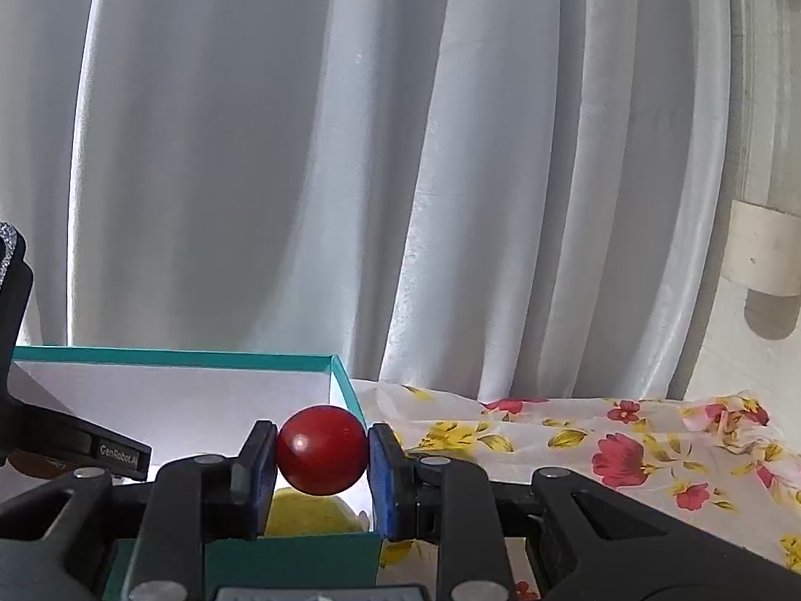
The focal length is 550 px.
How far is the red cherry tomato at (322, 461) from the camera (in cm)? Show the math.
True size ~ 2.3 cm
Endpoints: (322, 405), (322, 495)
Size in pixels = 495 - 405 = 90 px
Distance from the camera = focal length * true size / size in pixels = 550 * 2.3 / 90 = 14.1 cm
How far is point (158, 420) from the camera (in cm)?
42.4
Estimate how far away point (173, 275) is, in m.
0.538
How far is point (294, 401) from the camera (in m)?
0.426
